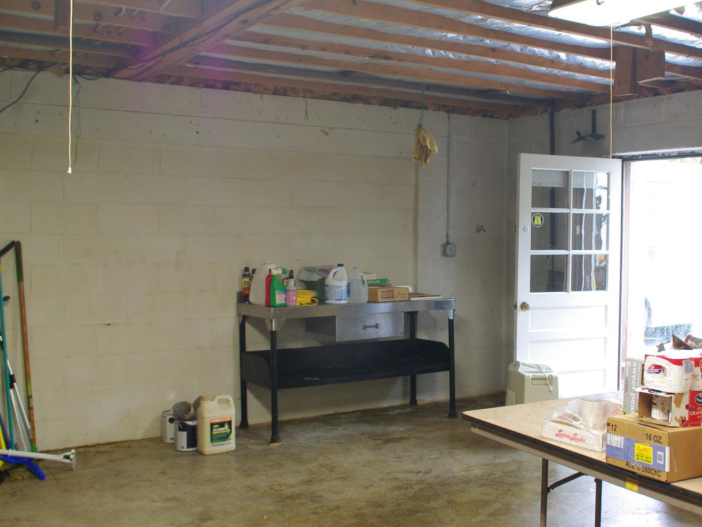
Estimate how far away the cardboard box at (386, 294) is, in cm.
612.8
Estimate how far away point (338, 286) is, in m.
5.86
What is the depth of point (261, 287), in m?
5.61
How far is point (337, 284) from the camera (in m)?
5.86
